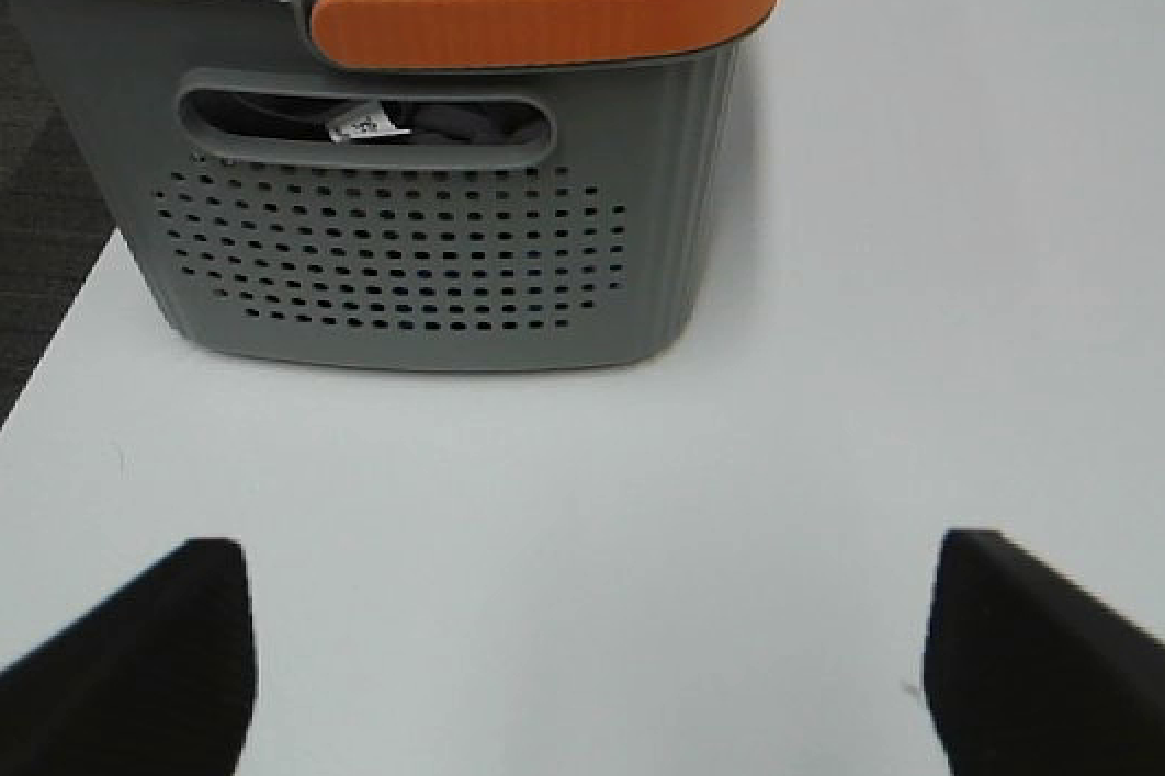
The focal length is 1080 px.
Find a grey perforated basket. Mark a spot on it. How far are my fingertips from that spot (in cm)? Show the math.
Where the fingertips would meet: at (587, 611), depth ≈ 12.1 cm
Grey perforated basket: at (551, 253), depth ≈ 39.9 cm
Forward = object depth - fingertip depth = 39.9 - 12.1 = 27.8 cm
Right of the fingertips ≈ -1.3 cm
Down from the fingertips ≈ -5.9 cm
Straight-line distance = √(forward² + right² + down²) = √(27.8² + (-1.3)² + (-5.9)²) = 28.4 cm
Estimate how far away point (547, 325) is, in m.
0.43
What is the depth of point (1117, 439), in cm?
44.7
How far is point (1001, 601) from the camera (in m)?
0.10
